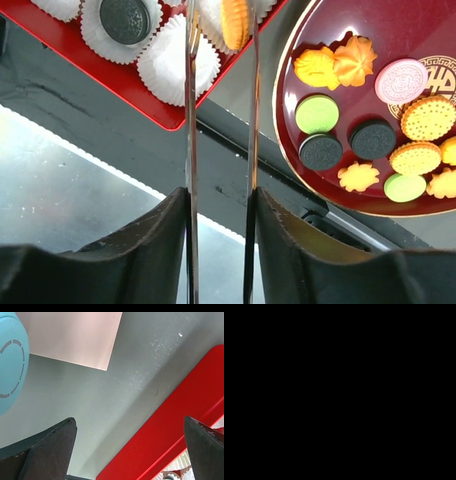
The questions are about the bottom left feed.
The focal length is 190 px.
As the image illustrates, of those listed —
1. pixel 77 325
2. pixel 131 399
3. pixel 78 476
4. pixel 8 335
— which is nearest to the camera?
pixel 8 335

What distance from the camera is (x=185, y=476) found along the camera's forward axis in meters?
0.234

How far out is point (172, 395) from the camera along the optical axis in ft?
0.617

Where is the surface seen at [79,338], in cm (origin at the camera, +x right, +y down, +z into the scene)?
(-2.5, -4.5, 14.5)

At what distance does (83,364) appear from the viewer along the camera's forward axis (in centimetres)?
15.6

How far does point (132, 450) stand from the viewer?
0.212m

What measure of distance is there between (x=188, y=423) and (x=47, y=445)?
0.314 feet

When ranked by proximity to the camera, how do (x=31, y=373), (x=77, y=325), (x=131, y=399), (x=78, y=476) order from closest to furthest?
(x=77, y=325)
(x=31, y=373)
(x=131, y=399)
(x=78, y=476)

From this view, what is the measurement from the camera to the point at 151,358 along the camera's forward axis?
174 millimetres

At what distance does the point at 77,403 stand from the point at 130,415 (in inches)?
2.42

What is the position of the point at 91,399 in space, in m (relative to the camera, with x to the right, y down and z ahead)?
(-0.021, 0.004, 0.196)

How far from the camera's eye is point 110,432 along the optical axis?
221 millimetres

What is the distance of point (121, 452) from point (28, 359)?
15.6cm

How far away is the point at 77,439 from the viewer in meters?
0.224

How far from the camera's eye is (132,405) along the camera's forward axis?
0.202m

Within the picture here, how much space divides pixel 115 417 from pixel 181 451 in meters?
0.085

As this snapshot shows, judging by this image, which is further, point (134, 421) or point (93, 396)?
point (134, 421)

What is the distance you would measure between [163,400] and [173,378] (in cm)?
2.9

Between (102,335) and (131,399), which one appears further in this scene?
(131,399)

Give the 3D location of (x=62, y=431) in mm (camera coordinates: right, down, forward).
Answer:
(-32, 23, 124)

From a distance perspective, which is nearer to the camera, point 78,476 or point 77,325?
point 77,325

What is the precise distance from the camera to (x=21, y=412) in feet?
0.656
